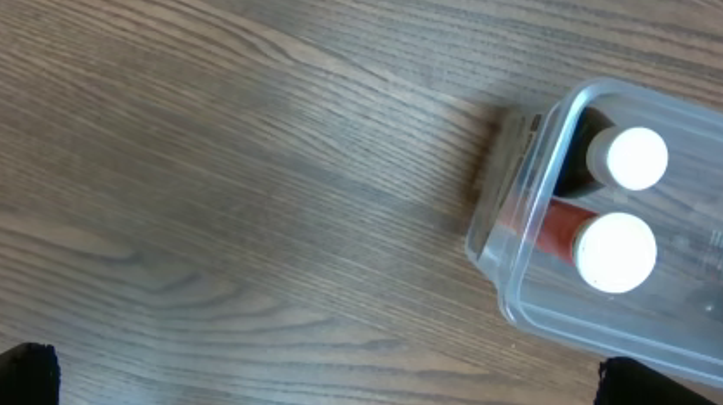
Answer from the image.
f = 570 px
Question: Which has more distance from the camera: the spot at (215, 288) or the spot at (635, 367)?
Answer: I'd go with the spot at (215, 288).

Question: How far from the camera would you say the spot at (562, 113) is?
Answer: About 0.273m from the camera.

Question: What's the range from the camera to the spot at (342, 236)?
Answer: Approximately 0.370m.

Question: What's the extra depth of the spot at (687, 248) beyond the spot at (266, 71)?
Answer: 0.062m.

